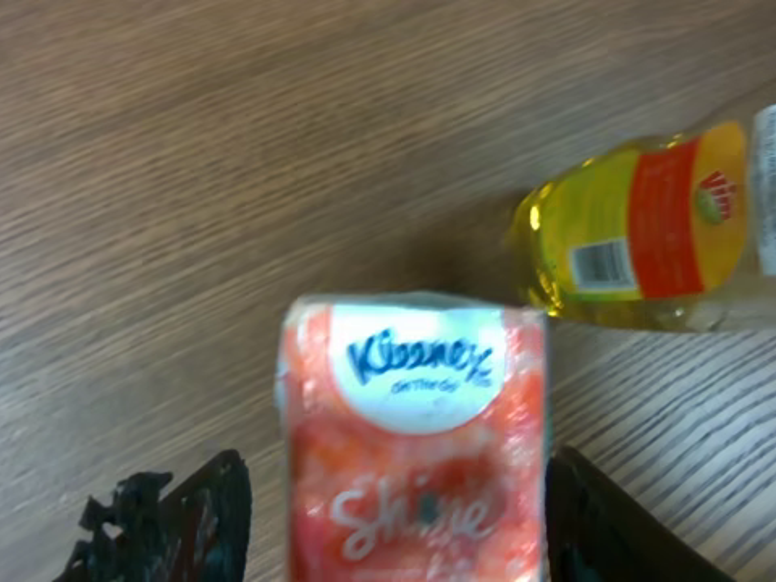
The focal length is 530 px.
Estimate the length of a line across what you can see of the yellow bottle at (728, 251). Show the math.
Actual size ≈ 5.5 cm
Edges: (705, 120), (742, 327)
Size in the image = √((742 − 705)² + (327 − 120)²) = 210 px
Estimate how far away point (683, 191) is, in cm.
13.5
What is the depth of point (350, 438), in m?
0.101
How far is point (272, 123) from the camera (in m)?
0.208
